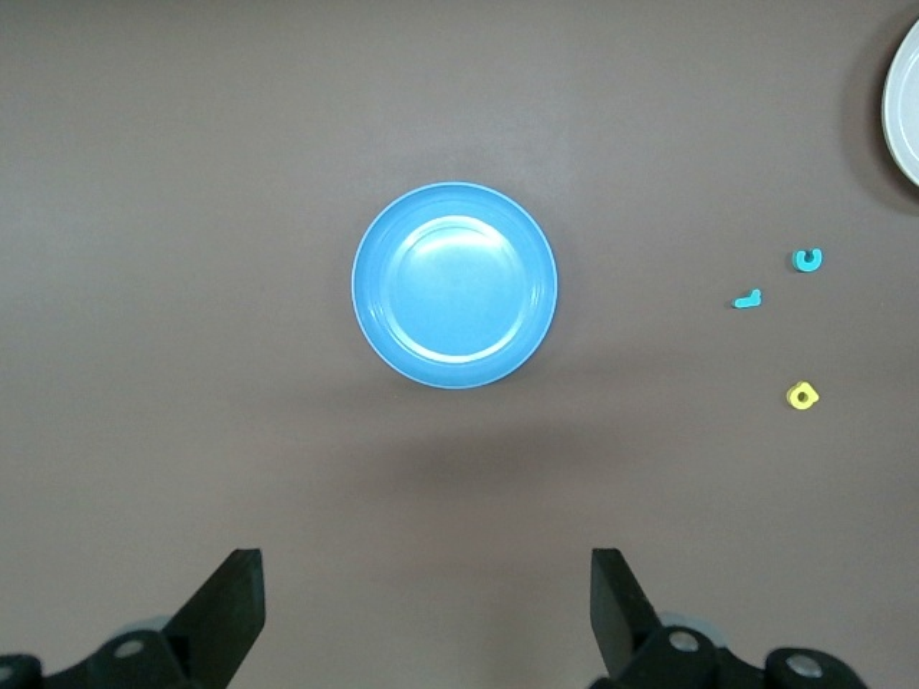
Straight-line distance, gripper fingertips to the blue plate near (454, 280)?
It's 40.7 centimeters.

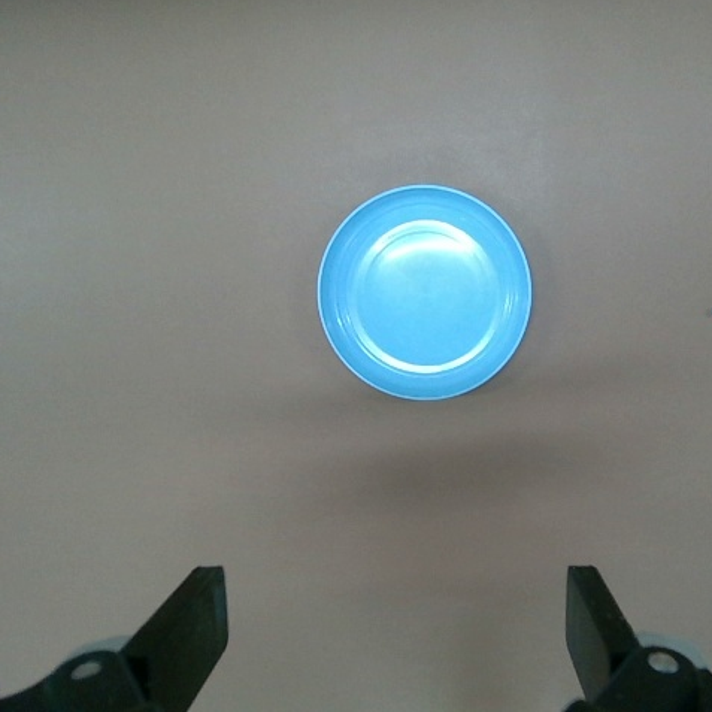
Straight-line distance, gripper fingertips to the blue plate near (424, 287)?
It's 40.6 centimeters.

